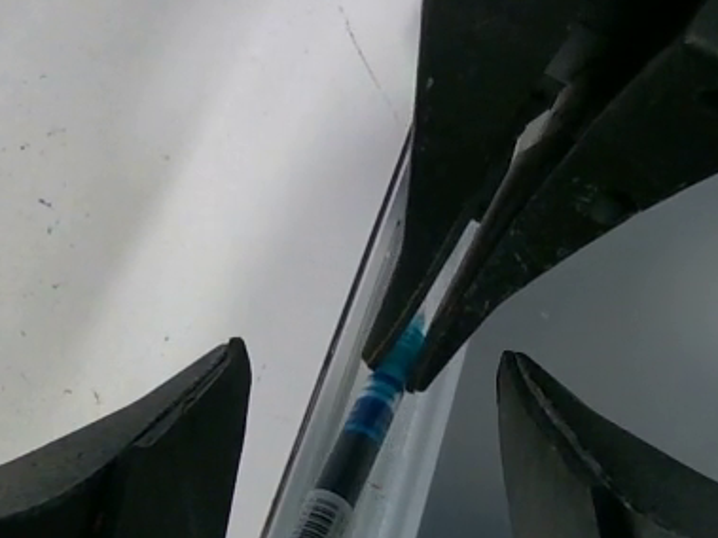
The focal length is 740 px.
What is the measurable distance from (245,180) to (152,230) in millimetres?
70

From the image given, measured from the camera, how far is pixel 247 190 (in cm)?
47.3

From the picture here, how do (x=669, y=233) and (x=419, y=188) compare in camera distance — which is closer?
(x=419, y=188)

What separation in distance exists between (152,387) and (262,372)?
6.4 centimetres

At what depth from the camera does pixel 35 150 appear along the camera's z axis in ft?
1.37

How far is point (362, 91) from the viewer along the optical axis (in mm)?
544

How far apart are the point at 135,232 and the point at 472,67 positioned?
357 millimetres

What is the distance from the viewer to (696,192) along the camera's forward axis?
70.7 cm

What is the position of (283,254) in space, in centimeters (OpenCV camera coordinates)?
(-4.7, -0.9, 47.0)

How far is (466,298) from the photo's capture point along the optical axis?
0.15 metres

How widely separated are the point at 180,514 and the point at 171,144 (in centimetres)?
37.9

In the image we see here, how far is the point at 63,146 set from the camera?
425mm

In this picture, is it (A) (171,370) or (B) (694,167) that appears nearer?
(B) (694,167)

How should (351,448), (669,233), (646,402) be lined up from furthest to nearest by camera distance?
(669,233) > (646,402) > (351,448)

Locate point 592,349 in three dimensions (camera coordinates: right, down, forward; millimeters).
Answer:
(183, 63, 573)

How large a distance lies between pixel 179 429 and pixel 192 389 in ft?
0.04

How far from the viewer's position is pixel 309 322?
464mm

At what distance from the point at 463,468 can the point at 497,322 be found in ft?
0.36

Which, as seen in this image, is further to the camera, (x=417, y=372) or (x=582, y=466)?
(x=417, y=372)

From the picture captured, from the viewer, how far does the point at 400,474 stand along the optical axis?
46.0 centimetres

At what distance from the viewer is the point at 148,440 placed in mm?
95

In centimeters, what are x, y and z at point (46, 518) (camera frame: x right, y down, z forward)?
(-2.8, 2.2, 6.8)

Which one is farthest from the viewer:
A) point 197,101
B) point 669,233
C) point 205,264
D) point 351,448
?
point 669,233
